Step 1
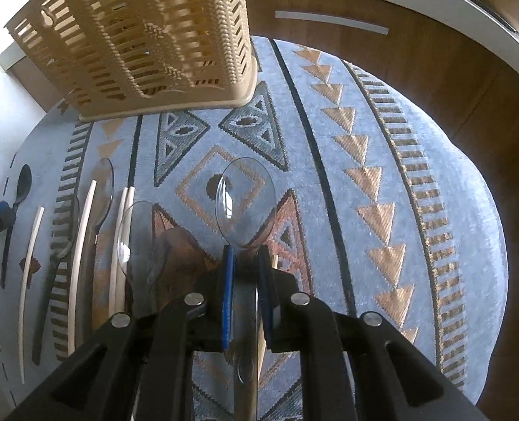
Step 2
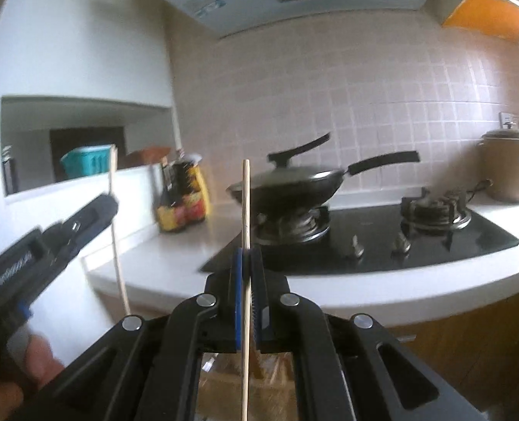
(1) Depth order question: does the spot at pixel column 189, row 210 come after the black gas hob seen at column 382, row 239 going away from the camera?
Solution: yes
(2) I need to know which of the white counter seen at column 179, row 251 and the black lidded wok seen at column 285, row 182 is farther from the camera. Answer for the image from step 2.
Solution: white counter
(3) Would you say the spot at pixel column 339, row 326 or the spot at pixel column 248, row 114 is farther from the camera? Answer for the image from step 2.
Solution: spot at pixel column 248, row 114
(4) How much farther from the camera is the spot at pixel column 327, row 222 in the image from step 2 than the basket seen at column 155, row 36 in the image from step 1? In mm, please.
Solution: 510
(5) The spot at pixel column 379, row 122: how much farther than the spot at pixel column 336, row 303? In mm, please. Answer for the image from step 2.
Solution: 411
